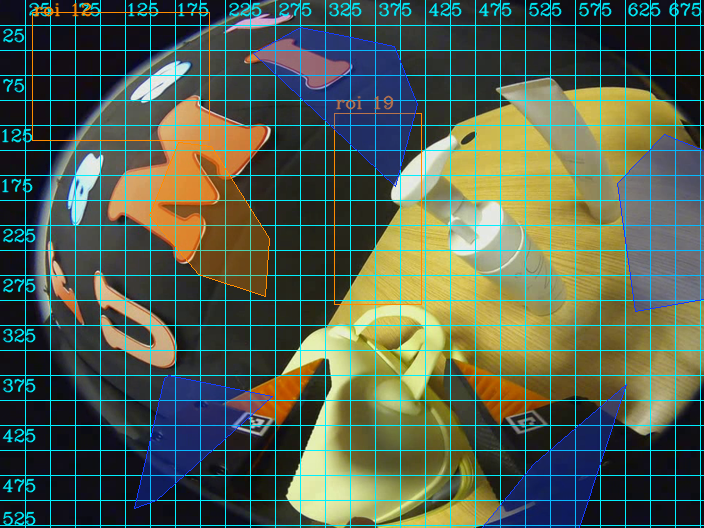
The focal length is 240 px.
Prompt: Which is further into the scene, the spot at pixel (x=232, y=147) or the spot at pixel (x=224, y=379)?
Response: the spot at pixel (x=224, y=379)

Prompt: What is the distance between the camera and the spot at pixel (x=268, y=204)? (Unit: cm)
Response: about 51.3 cm

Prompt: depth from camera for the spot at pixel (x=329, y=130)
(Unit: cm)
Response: about 51.5 cm

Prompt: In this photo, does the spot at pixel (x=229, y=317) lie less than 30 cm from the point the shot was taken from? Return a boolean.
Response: false

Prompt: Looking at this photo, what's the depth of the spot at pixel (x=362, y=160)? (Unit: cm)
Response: about 55.1 cm

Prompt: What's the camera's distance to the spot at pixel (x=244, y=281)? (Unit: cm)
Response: about 56.7 cm

